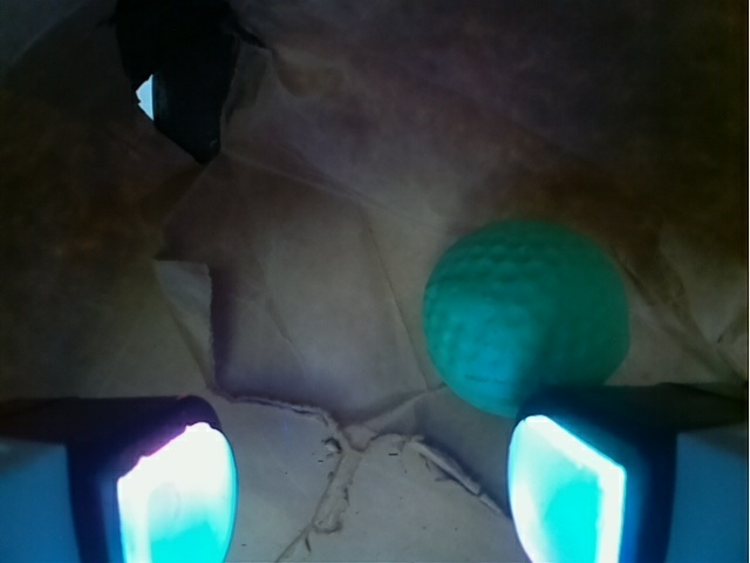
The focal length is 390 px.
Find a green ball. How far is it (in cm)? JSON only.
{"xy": [526, 314], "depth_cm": 6.5}
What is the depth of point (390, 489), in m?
0.09
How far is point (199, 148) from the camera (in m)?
0.10
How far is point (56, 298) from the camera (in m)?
0.09
